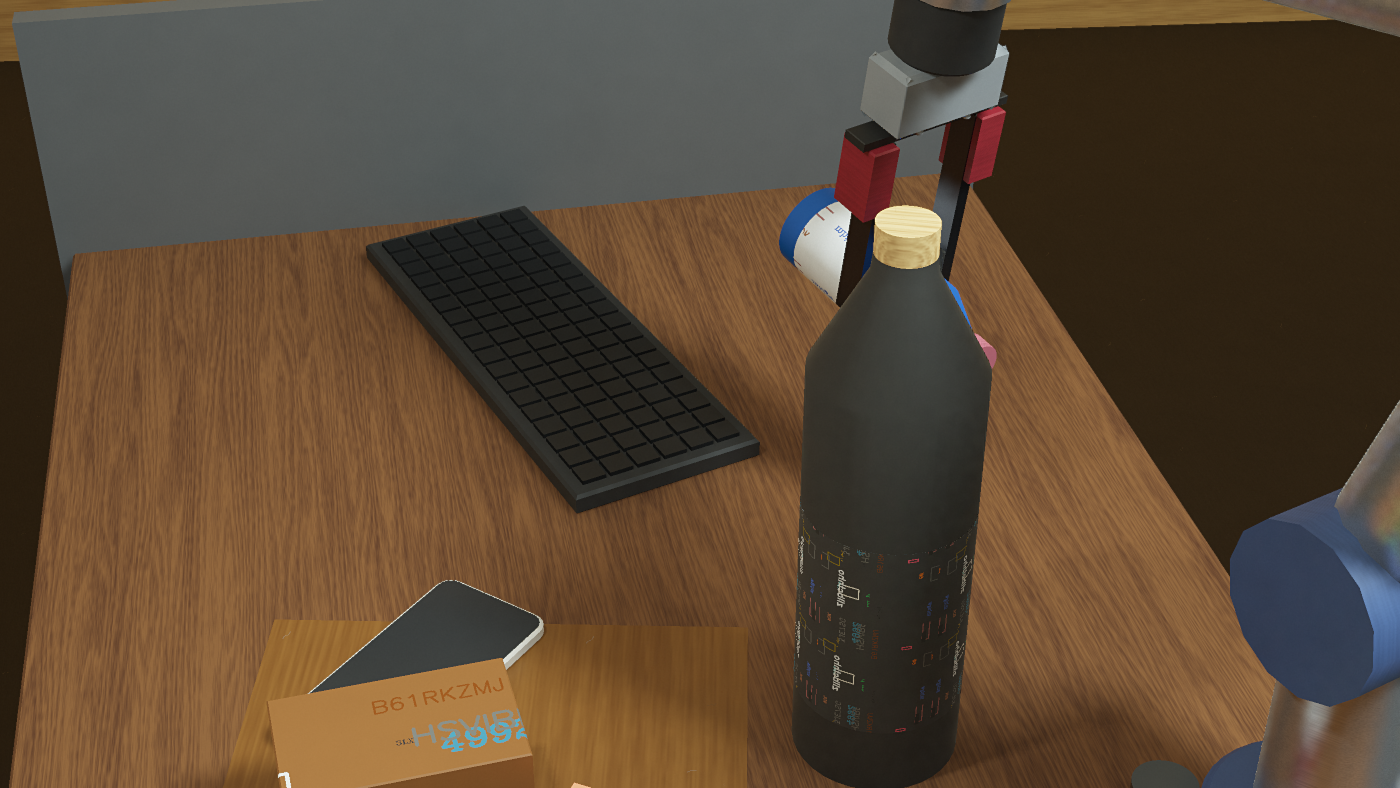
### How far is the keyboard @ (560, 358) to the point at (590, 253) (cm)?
approximately 17 cm

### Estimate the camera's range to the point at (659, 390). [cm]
approximately 132 cm

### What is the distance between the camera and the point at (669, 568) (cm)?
approximately 119 cm

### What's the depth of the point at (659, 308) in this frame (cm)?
approximately 144 cm

